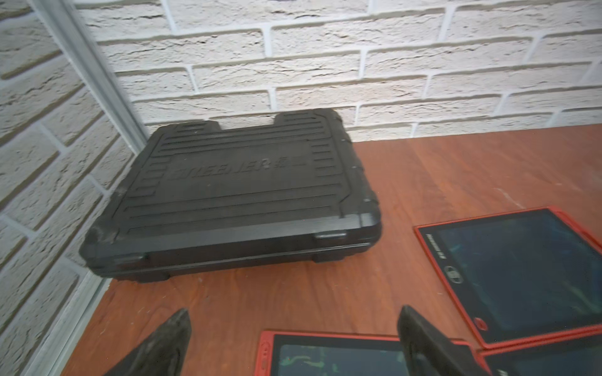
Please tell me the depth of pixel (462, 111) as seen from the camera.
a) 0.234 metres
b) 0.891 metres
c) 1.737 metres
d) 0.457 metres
d

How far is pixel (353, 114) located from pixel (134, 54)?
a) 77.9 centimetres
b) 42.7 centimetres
b

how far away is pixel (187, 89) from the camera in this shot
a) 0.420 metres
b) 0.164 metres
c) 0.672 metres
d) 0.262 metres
a

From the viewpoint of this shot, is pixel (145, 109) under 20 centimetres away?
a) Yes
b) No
b

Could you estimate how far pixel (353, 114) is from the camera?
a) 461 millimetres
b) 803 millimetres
a

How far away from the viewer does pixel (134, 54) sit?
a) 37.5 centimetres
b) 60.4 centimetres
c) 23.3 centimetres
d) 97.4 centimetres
a

